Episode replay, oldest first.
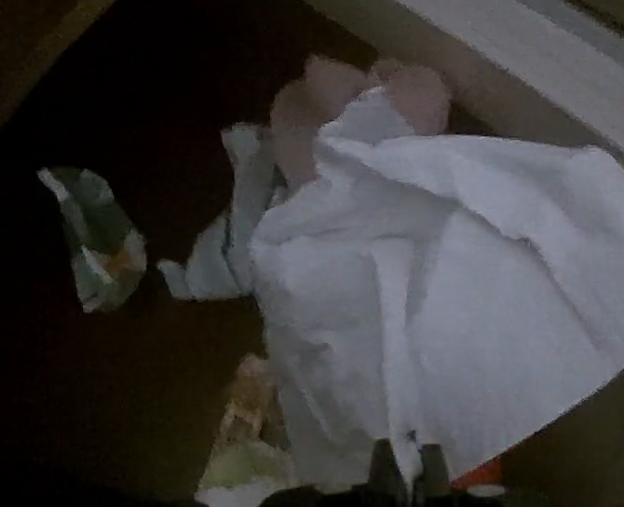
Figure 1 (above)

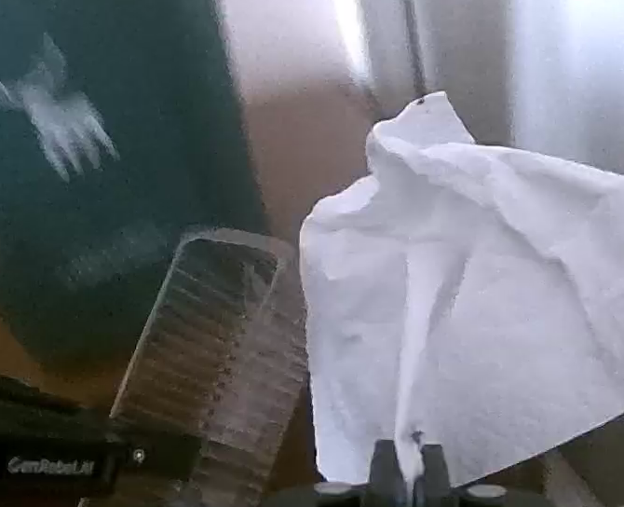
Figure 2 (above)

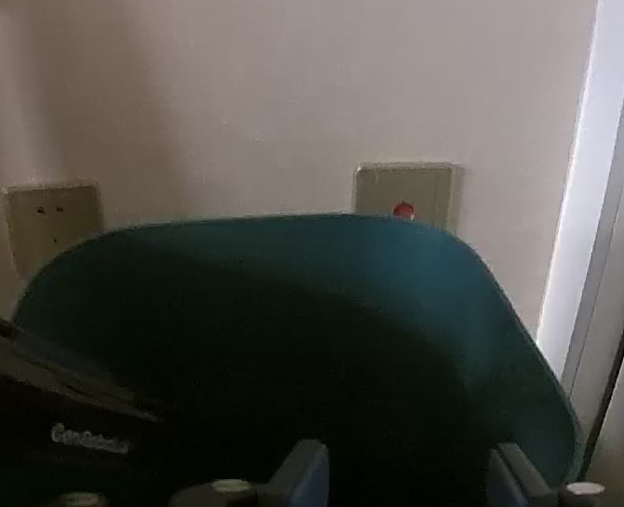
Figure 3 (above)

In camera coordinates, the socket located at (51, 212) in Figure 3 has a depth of fifty-four centimetres.
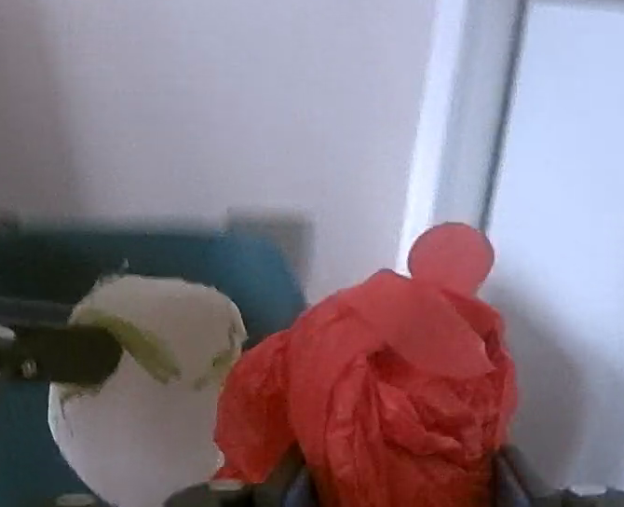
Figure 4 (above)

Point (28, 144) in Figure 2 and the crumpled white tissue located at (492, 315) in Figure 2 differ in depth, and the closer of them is the crumpled white tissue located at (492, 315) in Figure 2.
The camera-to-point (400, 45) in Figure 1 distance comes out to forty-two centimetres.
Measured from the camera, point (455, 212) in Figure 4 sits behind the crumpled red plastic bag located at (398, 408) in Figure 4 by fifty-two centimetres.
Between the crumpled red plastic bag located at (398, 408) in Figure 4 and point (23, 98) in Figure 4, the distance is fifty-seven centimetres.
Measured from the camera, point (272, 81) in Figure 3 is fifty-one centimetres away.
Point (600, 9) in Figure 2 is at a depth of forty-four centimetres.
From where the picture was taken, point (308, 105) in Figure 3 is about fifty-one centimetres away.
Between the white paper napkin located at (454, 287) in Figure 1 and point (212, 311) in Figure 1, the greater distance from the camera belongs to point (212, 311) in Figure 1.
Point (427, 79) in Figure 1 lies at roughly thirty-nine centimetres from the camera.
